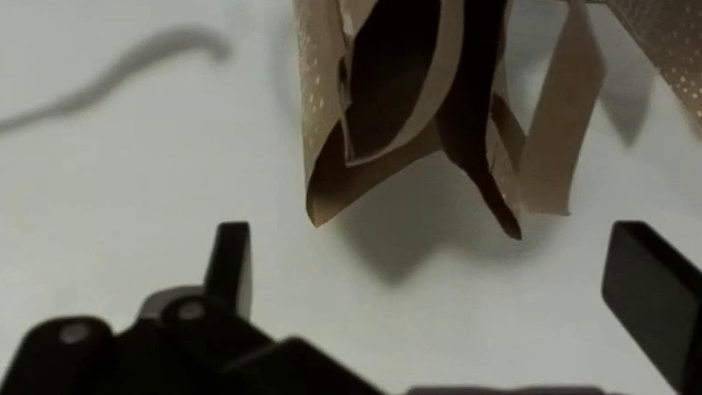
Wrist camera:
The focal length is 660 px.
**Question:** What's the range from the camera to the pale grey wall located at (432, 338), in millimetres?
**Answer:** 602 mm or so.

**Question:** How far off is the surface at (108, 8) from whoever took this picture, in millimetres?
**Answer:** Approximately 728 mm.

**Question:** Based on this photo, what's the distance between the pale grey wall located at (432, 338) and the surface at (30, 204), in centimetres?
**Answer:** Straight line: 38 cm.

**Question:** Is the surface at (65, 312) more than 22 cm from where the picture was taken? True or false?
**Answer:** true

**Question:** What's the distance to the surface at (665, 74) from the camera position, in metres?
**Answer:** Around 0.46 m.

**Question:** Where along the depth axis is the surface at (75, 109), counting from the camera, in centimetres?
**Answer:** Estimated at 63 cm.

